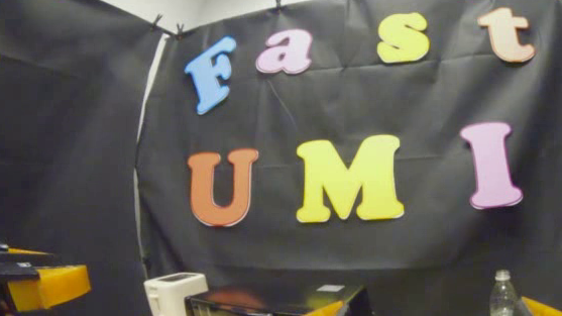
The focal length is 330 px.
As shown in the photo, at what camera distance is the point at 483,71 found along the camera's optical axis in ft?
2.998

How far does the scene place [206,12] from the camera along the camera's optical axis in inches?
83.16

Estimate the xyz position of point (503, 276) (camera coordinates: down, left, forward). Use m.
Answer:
(0.271, -0.416, 0.481)

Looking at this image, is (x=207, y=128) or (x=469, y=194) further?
(x=207, y=128)

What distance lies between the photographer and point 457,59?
3.209 feet

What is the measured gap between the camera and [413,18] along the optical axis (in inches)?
43.65

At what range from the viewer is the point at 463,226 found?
0.816 metres

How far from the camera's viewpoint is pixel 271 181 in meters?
1.147

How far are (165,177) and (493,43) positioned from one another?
57.02 inches

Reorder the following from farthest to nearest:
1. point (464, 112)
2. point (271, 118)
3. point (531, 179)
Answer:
point (271, 118), point (464, 112), point (531, 179)

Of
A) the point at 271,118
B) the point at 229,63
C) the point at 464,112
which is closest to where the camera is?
the point at 464,112

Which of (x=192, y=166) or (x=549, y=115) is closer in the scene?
(x=549, y=115)

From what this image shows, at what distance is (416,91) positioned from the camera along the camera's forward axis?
1.025m

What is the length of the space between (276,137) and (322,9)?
666mm

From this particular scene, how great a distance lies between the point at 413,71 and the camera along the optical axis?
3.432ft

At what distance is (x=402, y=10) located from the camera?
1.144 metres

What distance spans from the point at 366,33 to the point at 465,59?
0.409 metres

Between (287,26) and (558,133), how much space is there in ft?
3.896

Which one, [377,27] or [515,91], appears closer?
[515,91]

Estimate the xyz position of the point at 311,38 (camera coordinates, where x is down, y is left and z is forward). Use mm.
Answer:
(-545, -83, 1252)

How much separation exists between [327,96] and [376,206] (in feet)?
1.575

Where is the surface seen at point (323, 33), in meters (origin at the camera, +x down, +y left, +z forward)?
(-0.569, -0.129, 1.237)

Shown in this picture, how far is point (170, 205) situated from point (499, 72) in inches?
55.77
